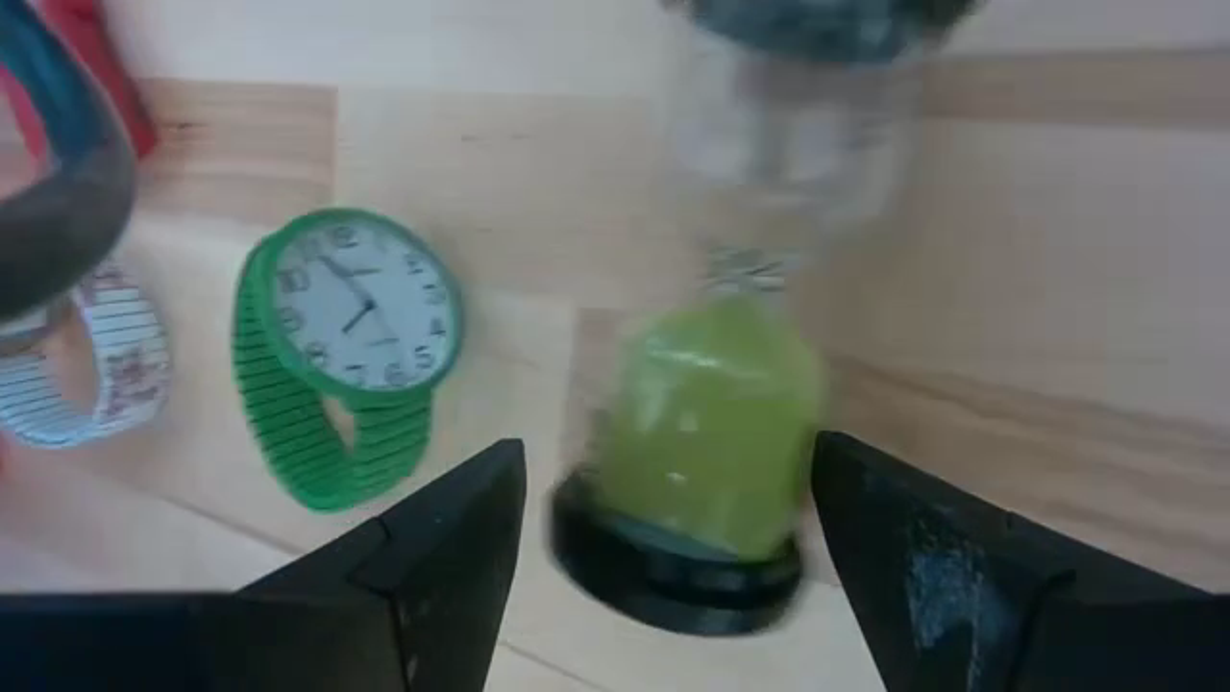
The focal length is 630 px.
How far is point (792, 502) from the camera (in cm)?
10.7
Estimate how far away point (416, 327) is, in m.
0.132
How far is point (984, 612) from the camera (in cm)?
6.5
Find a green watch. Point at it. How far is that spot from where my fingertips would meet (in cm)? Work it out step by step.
Where the fingertips would meet: at (676, 461), depth ≈ 11.0 cm
Green watch: at (348, 296), depth ≈ 12.5 cm
Forward = object depth − fingertip depth = 12.5 − 11.0 = 1.5 cm
Right of the fingertips ≈ -6.5 cm
Down from the fingertips ≈ -3.0 cm
Total distance = √(forward² + right² + down²) = √(1.5² + (-6.5)² + (-3.0)²) = 7.3 cm
